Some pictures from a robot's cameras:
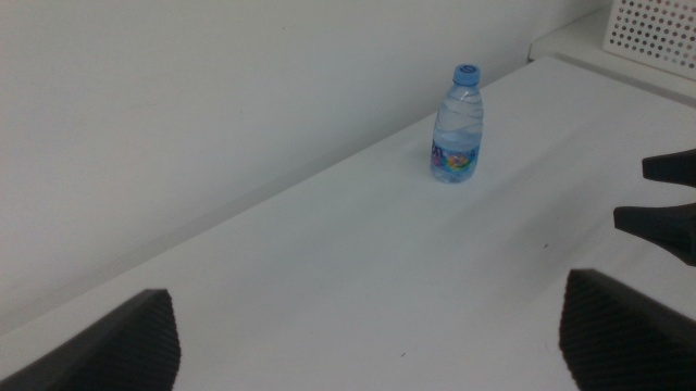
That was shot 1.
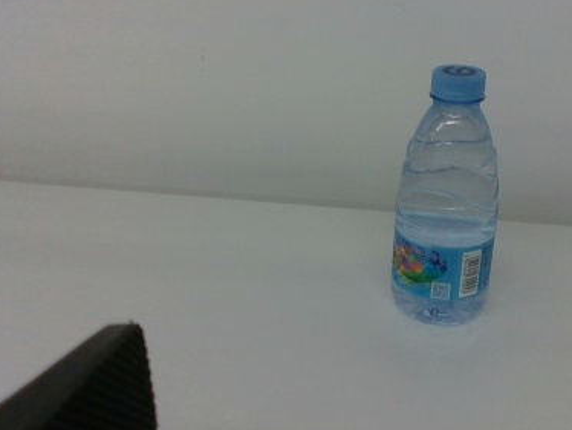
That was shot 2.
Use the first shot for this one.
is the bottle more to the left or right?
Right
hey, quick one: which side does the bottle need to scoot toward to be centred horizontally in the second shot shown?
Left
